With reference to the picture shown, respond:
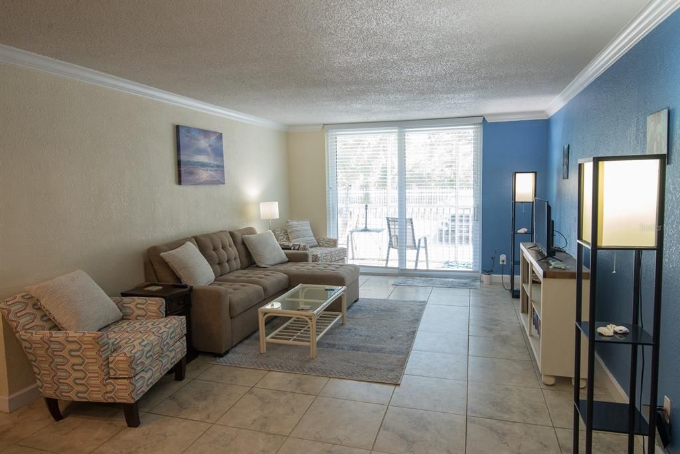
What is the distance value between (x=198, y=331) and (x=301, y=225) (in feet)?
10.9

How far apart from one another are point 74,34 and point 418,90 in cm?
298

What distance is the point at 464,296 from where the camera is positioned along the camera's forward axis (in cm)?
568

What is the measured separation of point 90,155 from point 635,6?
3835mm

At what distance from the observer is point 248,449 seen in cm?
250

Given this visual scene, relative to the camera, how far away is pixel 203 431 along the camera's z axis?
270 centimetres

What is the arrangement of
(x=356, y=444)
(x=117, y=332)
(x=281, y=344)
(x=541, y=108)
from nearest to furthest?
(x=356, y=444) < (x=117, y=332) < (x=281, y=344) < (x=541, y=108)

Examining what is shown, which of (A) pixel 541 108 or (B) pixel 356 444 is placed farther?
(A) pixel 541 108

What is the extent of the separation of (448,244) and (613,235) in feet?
16.1

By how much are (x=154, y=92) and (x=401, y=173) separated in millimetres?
3811

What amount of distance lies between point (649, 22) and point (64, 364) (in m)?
3.88

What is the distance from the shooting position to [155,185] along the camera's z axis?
4383 millimetres

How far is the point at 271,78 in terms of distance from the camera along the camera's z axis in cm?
385

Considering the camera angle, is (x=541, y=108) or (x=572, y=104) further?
(x=541, y=108)

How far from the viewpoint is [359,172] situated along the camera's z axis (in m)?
7.20

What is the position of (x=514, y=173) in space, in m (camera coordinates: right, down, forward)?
(2.12, -0.66, 5.51)

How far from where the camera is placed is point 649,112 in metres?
2.56

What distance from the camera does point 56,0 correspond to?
2.21 meters

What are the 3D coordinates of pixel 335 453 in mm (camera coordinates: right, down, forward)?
(-23, 1228, 2451)

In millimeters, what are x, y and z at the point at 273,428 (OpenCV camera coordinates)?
(-396, 1207, 2713)

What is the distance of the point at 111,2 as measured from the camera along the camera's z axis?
7.33 feet

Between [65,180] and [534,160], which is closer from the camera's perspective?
[65,180]

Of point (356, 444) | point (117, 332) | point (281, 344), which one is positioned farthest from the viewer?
point (281, 344)
